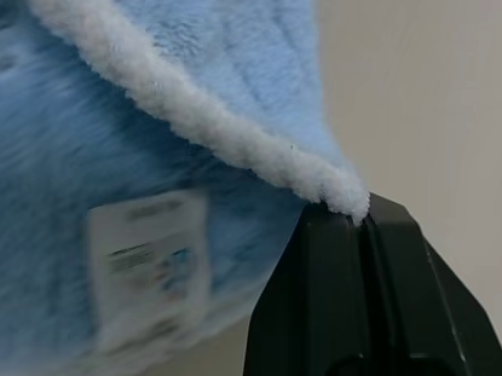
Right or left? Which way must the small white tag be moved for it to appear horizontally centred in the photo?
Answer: right
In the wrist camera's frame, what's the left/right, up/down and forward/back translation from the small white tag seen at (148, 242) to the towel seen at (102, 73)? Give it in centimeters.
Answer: left 0 cm, up 3 cm, back 1 cm
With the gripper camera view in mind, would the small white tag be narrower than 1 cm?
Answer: no
